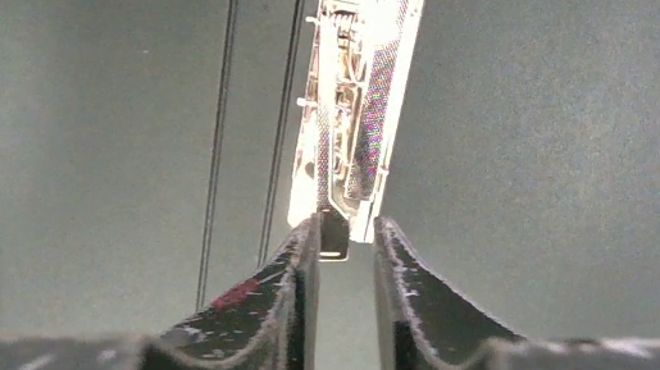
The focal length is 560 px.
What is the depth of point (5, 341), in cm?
3.4
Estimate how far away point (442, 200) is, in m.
0.177
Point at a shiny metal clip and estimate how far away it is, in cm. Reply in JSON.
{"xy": [363, 68], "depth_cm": 16.3}
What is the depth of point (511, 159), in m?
0.172
